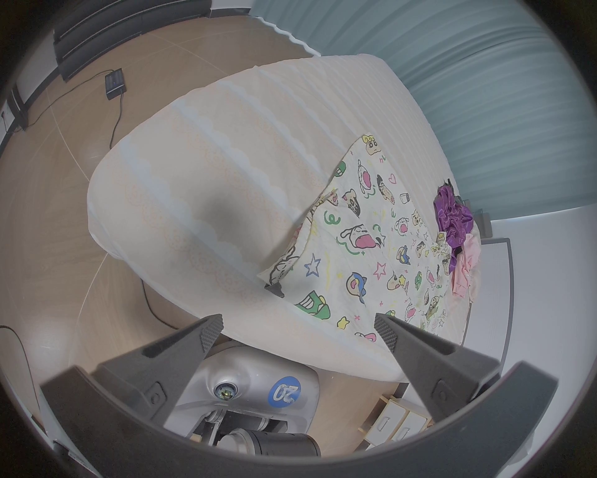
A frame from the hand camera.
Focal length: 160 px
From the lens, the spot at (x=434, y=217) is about 0.441 m away.
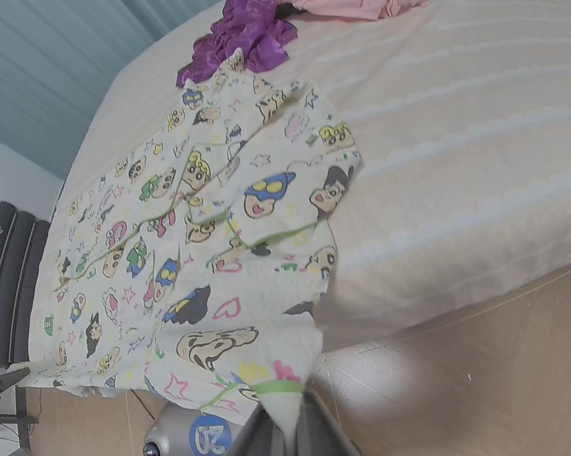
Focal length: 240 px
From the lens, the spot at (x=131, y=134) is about 0.520 m away.
